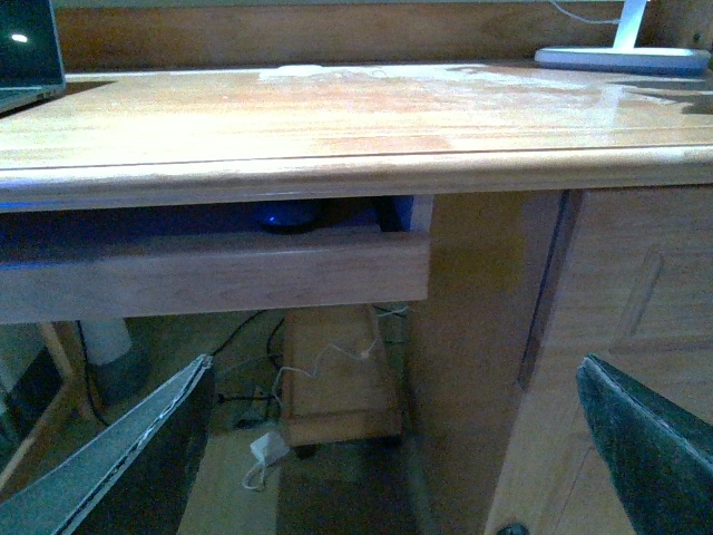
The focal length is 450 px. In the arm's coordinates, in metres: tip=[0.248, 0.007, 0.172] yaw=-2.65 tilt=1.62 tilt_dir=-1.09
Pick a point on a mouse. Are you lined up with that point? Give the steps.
Mouse: pixel (287, 215)
Spot straight below the gripper: (391, 410)
Error right in the image ≈ -0.053 m
Error up in the image ≈ 0.197 m
Image right, in the arm's axes = (cos(yaw), sin(yaw)) = (cos(-2.65), sin(-2.65)) = (-0.882, -0.472)
Image up, in the arm's axes = (-sin(yaw), cos(yaw)) = (0.472, -0.882)
Move = error right * image right + error up * image up = -0.053 * (-0.882, -0.472) + 0.197 * (0.472, -0.882) = (0.140, -0.149) m
New position = tip + move = (0.248, 0.007) + (0.140, -0.149) = (0.388, -0.142) m
Length of the move = sqrt(0.140^2 + (-0.149)^2) = 0.204 m
Lined up (within 0.02 m)? 0.204 >= 0.02, so no
